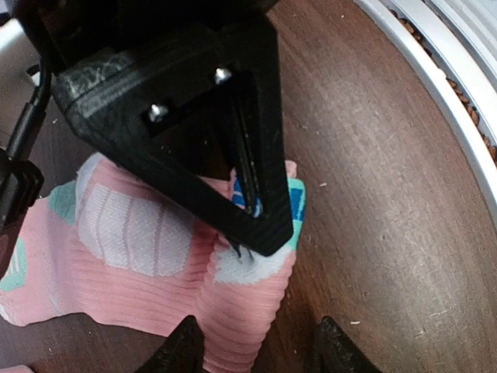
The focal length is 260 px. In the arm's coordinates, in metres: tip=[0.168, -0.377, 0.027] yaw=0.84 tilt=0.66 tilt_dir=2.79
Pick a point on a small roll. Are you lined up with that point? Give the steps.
Small roll: at (241, 311)
Where the gripper would land if it went straight down: (261, 326)
Offset right in the image: about -0.008 m
Offset up in the image: about 0.006 m
Image right, in the arm's axes = (cos(yaw), sin(yaw)) = (cos(0.84), sin(0.84)) = (0.667, 0.745)
Image up, in the arm's axes = (-sin(yaw), cos(yaw)) = (-0.745, 0.667)
Move = offset right * image right + offset up * image up = -0.008 * (0.667, 0.745) + 0.006 * (-0.745, 0.667) = (-0.010, -0.002) m
New position = tip + move = (0.168, -0.377) + (-0.010, -0.002) = (0.158, -0.379) m
Distance to move = sqrt((-0.010)^2 + (-0.002)^2) = 0.010 m
Lined up (within 0.02 m)? 0.010 < 0.02, so yes
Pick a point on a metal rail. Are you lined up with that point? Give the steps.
Metal rail: at (435, 70)
Where the gripper would land if it went straight down: (261, 326)
Offset right in the image: about 0.093 m
Offset up in the image: about 0.122 m
Image right, in the arm's axes = (cos(yaw), sin(yaw)) = (cos(0.84), sin(0.84)) = (0.667, 0.745)
Image up, in the arm's axes = (-sin(yaw), cos(yaw)) = (-0.745, 0.667)
Move = offset right * image right + offset up * image up = 0.093 * (0.667, 0.745) + 0.122 * (-0.745, 0.667) = (-0.029, 0.151) m
New position = tip + move = (0.168, -0.377) + (-0.029, 0.151) = (0.139, -0.226) m
Distance to move = sqrt((-0.029)^2 + 0.151^2) = 0.154 m
Lined up (within 0.02 m)? 0.154 >= 0.02, so no
